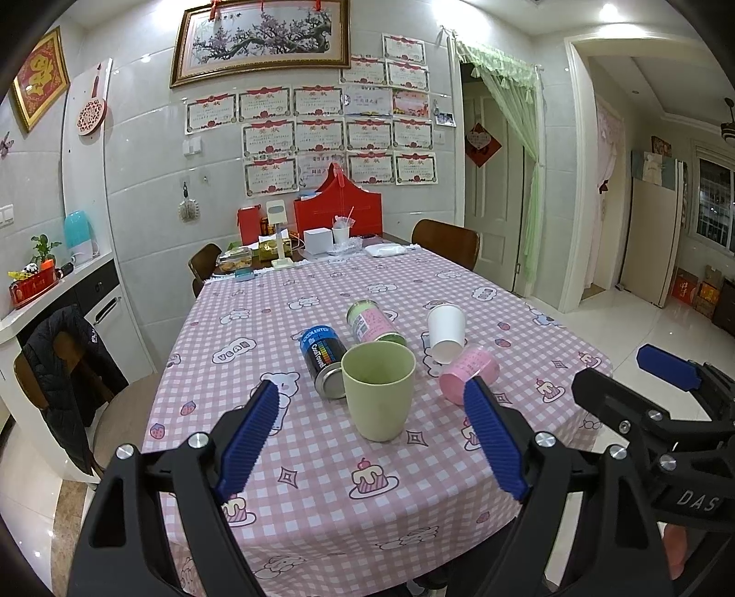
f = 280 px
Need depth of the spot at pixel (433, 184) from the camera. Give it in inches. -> 62.6
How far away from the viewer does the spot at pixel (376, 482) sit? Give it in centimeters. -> 26.2
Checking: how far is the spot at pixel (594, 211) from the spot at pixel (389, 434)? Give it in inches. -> 99.8
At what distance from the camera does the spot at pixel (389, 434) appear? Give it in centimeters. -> 30.5
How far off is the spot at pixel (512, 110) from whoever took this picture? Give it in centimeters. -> 150.9
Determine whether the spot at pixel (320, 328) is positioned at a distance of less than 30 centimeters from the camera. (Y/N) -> N
